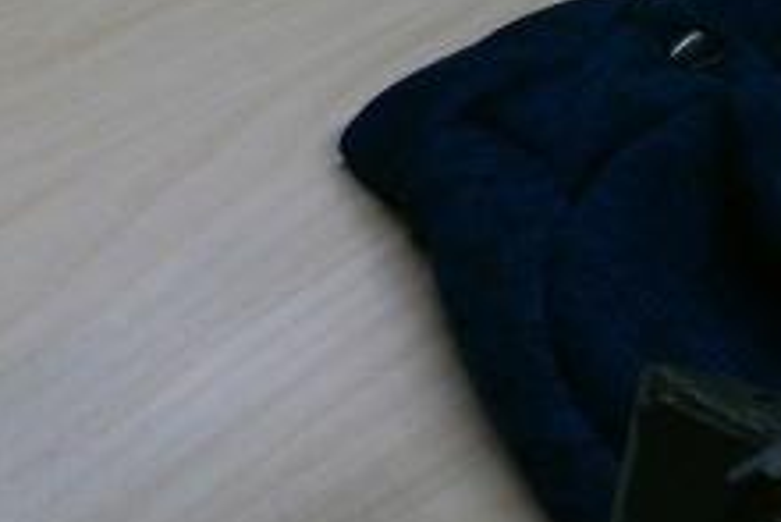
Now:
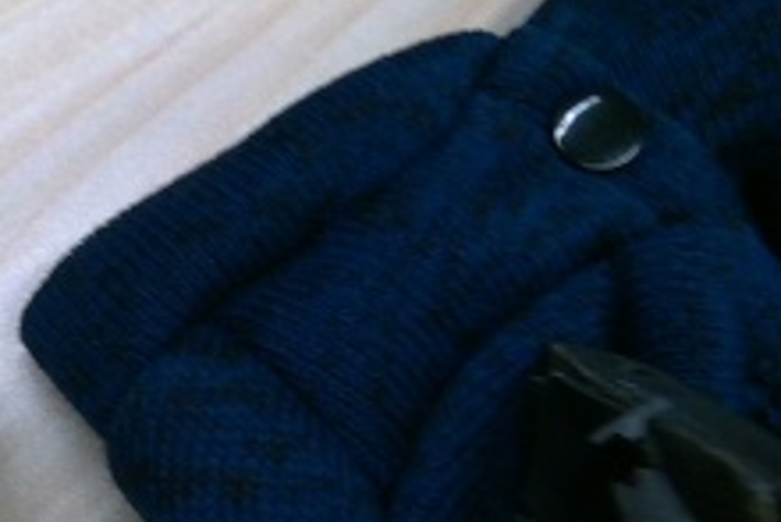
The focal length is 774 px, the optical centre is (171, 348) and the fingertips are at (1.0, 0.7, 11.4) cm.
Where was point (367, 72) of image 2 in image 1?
[553, 9]
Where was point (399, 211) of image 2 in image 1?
[576, 68]
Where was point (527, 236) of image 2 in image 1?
[652, 86]
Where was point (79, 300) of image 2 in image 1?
[390, 109]
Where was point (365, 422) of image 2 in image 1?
[561, 152]
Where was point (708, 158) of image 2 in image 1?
[767, 61]
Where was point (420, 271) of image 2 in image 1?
[589, 93]
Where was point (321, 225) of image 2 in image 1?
[529, 75]
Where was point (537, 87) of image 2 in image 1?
[655, 19]
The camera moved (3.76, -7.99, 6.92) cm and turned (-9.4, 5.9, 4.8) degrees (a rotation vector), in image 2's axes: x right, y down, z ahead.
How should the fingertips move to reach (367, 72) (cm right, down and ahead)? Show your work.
In image 1: (553, 9)
Lens distortion: small
With the camera's turn undone = (553, 9) rotated by (9.4, -5.9, -4.8) degrees = (453, -166)
Parallax in y = -166 - 72 = -238 px
Pixels from centre = -166 - 348 = -514 px
Depth = (focal length × move down - pixels from centre × move ahead) / parallax = (774 × (-7.99) - (-514) × 6.92) / (-238) = (-6184.26 - (-3556.88)) / (-238) = -2627.38 / (-238) = 11.0 cm
Right of the camera = (x - centre x) × depth / focal length = (367 - 171) × 11.0 / 774 = 2.8 cm
Down from the camera = (y - centre y) × depth / focal length = (72 - 348) × 11.0 / 774 = -3.9 cm
Offset = (right, down, depth) - fingertips = (2.8, -3.9, 11.0) - (1.0, 0.7, 11.4) = (1.8, -4.6, -0.4) cm
Is that point where the fingertips would close? no
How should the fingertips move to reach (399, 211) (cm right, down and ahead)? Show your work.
In image 1: (576, 68)
Lens distortion: small
With the camera's turn undone = (576, 68) rotated by (9.4, -5.9, -4.8) degrees = (476, -100)
Parallax in y = -100 - 211 = -311 px
Pixels from centre = -100 - 348 = -448 px
Depth = (focal length × move down - pixels from centre × move ahead) / parallax = (774 × (-7.99) - (-448) × 6.92) / (-311) = (-6184.26 - (-3100.16)) / (-311) = -3084.1 / (-311) = 9.9 cm
Right of the camera = (x - centre x) × depth / focal length = (399 - 171) × 9.9 / 774 = 2.9 cm
Down from the camera = (y - centre y) × depth / focal length = (211 - 348) × 9.9 / 774 = -1.8 cm
Offset = (right, down, depth) - fingertips = (2.9, -1.8, 9.9) - (1.0, 0.7, 11.4) = (1.9, -2.5, -1.5) cm
Is that point where the fingertips would close? no
